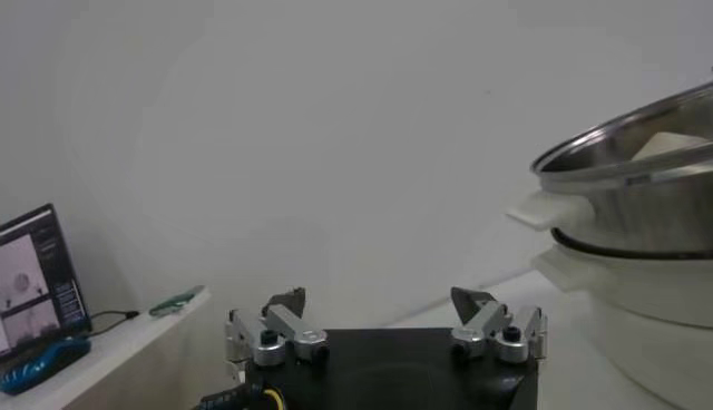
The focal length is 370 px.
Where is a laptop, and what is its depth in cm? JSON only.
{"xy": [31, 267], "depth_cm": 67.6}
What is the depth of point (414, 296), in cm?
69.6
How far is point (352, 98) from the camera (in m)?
0.656
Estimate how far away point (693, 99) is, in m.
0.412
